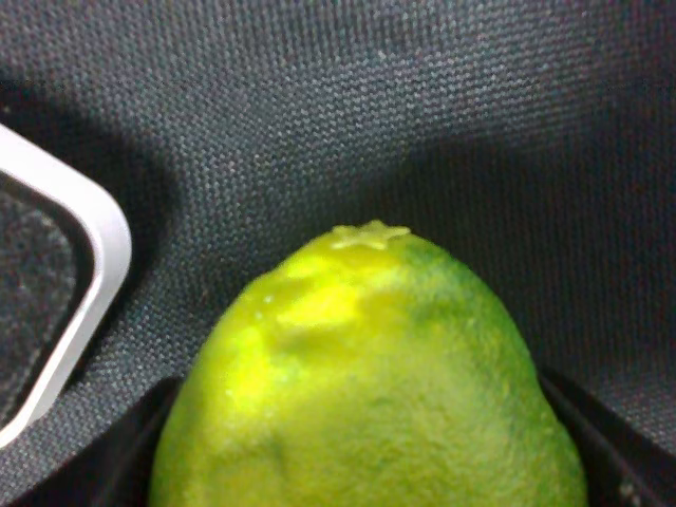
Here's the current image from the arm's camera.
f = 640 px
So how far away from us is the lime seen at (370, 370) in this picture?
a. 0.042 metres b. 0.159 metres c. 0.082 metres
c
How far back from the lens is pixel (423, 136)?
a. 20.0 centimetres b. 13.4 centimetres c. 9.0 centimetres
b
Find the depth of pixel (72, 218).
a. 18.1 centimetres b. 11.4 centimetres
b
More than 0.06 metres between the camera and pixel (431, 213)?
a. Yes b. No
a
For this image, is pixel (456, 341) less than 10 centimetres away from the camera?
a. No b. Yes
b
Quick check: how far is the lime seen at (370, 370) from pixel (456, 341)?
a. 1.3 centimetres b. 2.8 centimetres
a
